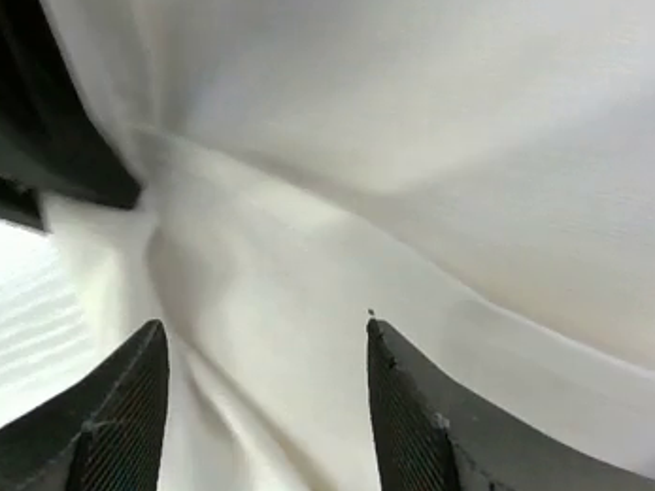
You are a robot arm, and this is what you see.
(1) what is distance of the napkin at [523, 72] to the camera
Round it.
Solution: about 18 centimetres
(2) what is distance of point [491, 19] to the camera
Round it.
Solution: about 18 centimetres
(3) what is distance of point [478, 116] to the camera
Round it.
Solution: about 19 centimetres
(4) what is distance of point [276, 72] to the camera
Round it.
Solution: about 21 centimetres
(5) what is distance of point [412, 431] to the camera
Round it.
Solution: about 11 centimetres
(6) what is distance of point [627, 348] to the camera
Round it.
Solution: about 18 centimetres
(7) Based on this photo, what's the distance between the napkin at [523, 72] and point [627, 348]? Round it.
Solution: about 7 centimetres
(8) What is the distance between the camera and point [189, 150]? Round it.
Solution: about 22 centimetres
